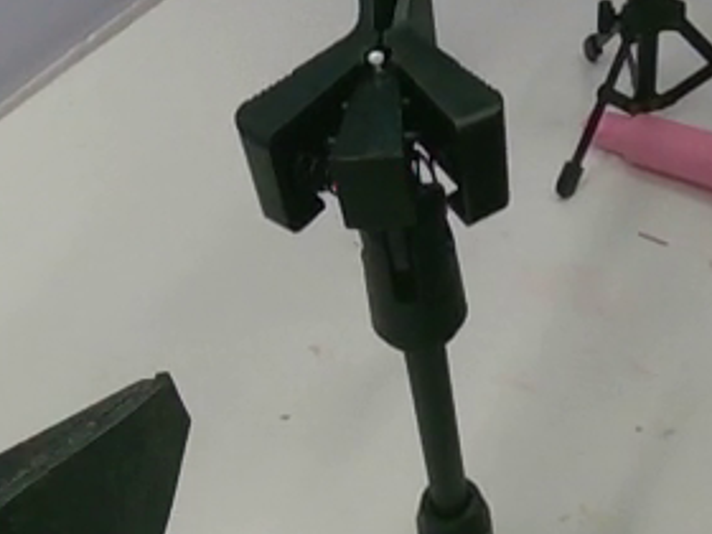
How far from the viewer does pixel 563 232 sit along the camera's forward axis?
0.596 meters

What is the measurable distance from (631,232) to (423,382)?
0.364 meters

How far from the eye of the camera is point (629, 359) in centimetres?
51.9

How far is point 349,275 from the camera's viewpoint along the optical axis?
0.600 metres

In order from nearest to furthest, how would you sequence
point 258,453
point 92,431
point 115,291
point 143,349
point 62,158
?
1. point 92,431
2. point 258,453
3. point 143,349
4. point 115,291
5. point 62,158

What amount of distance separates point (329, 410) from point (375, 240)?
32.6 centimetres

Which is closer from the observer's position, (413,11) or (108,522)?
(108,522)

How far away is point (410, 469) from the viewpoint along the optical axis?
0.496 m

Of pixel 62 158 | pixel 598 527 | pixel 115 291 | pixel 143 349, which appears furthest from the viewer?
pixel 62 158

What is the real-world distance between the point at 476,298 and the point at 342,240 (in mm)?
100

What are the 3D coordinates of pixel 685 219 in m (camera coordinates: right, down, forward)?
(0.200, -0.029, 0.586)

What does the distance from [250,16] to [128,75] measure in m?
0.111

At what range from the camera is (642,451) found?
47.8 centimetres

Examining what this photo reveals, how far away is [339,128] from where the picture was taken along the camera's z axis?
20.3 cm

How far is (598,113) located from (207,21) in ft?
1.217

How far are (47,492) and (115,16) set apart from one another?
804mm

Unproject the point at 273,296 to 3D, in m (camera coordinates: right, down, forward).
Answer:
(-0.047, 0.017, 0.599)

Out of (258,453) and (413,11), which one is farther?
(258,453)

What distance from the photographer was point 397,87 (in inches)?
7.90

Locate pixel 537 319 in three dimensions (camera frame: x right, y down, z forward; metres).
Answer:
(0.102, 0.029, 0.551)

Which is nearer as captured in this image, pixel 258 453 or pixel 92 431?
pixel 92 431

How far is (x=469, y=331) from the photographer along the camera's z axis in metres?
0.552

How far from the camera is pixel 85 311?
24.28 inches
